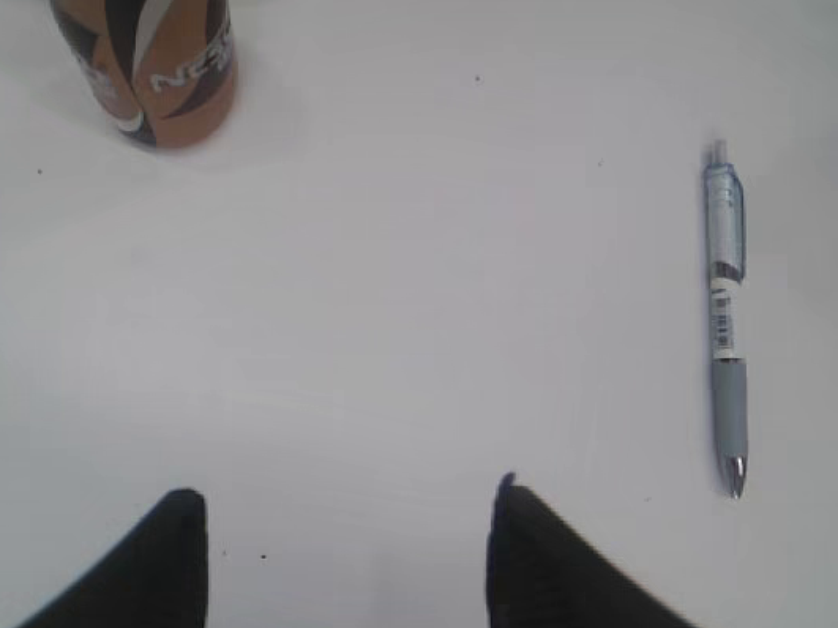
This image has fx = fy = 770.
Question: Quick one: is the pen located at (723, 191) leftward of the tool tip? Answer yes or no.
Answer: no

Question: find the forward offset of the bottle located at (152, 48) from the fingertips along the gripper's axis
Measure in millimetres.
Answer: 160 mm

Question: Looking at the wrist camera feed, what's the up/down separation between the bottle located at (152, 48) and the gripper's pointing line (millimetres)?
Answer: 70 mm up

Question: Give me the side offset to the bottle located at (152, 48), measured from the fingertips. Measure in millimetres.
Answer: 60 mm to the left

